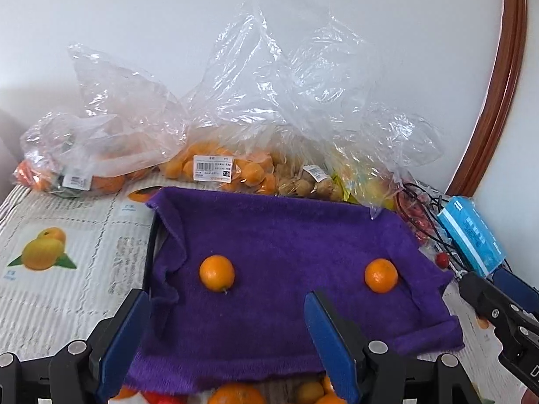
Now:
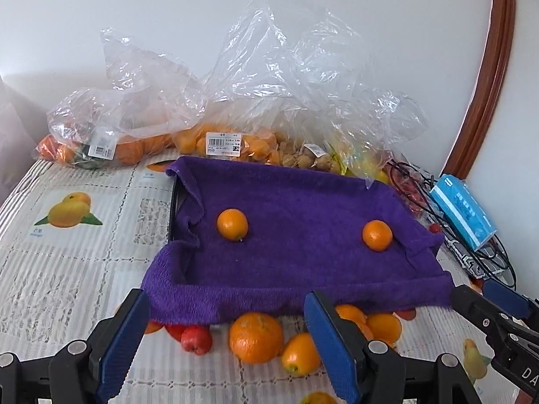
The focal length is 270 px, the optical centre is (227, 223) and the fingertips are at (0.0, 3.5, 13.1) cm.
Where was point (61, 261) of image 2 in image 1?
[34, 310]
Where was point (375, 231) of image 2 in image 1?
[379, 272]
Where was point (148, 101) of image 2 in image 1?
[122, 128]
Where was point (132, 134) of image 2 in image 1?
[107, 164]
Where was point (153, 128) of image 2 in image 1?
[128, 159]
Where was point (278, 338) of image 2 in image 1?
out of view
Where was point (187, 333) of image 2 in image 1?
out of view
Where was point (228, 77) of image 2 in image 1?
[214, 95]
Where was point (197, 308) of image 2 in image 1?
[171, 381]
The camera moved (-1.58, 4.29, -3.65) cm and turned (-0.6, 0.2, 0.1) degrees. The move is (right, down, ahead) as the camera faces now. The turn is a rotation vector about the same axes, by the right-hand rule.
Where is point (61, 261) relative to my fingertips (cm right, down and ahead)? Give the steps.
Match in image 1: (34, 310)
Lens distortion: too large to triangulate
Depth by eye: about 23.5 cm
Right of the camera: about -16.9 cm
Down from the camera: about 3.8 cm
From the fingertips = (right, down, depth) - fingertips = (-16.9, 3.8, 23.5) - (0.0, 3.5, 13.1) = (-16.9, 0.3, 10.4) cm
Between the fingers? no
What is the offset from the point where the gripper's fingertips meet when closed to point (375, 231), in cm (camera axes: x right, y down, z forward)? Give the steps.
Match in image 1: (379, 272)
Lens distortion: too large to triangulate
Depth by eye: about 30.4 cm
Right of the camera: about 18.8 cm
Down from the camera: about 1.0 cm
From the fingertips = (right, down, depth) - fingertips = (18.8, 1.0, 30.4) - (0.0, 3.5, 13.1) = (18.8, -2.5, 17.3) cm
Between the fingers? no
